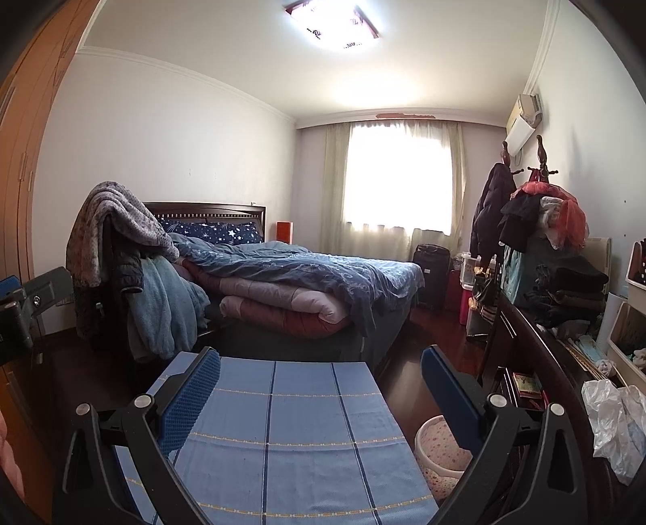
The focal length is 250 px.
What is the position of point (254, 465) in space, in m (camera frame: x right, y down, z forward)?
(-0.110, 0.322, 0.324)

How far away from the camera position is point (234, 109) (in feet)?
7.94

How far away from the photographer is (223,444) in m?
0.36

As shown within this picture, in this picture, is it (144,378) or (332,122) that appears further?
(332,122)

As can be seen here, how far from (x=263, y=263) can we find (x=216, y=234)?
1.50 meters

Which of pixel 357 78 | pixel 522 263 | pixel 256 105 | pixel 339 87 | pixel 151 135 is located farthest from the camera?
pixel 256 105

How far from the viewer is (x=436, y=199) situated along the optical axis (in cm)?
280.6

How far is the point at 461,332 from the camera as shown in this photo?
6.847 feet

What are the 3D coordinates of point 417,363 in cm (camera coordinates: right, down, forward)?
(70.2, 61.3, 160.3)

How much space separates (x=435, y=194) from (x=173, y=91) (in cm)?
330.0

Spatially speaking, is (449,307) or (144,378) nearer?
(144,378)

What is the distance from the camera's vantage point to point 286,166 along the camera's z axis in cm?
352.7

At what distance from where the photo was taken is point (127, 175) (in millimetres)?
1548

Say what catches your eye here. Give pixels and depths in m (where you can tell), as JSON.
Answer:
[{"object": "dark desk", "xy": [540, 355]}, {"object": "pink-speckled bin", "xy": [438, 452], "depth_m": 0.556}, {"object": "rack", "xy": [505, 157], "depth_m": 1.375}]

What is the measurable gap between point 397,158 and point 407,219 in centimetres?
85.5

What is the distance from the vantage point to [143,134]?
5.095 feet

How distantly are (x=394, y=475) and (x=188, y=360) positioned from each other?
2.004 feet

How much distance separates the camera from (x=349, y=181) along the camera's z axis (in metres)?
3.31
